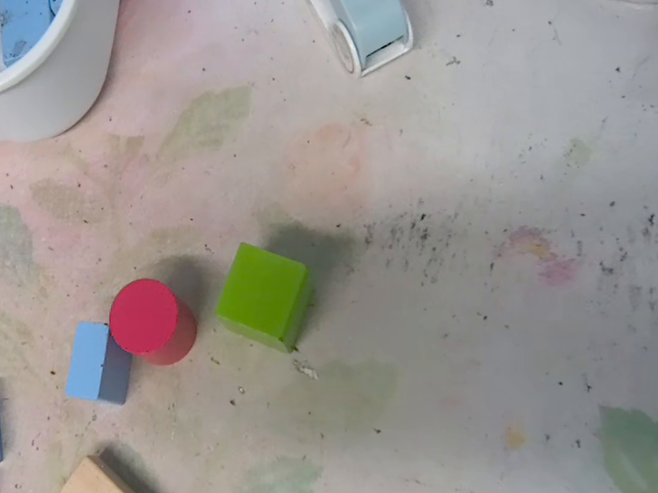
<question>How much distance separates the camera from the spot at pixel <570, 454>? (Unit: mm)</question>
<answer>roughly 249 mm</answer>
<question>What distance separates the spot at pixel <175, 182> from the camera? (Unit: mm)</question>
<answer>roughly 287 mm</answer>
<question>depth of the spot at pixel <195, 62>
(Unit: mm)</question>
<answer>roughly 306 mm</answer>
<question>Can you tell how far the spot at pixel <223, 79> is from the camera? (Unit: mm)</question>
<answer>roughly 302 mm</answer>
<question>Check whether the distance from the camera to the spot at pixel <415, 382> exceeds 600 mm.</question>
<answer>nope</answer>
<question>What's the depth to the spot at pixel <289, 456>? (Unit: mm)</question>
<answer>roughly 248 mm</answer>
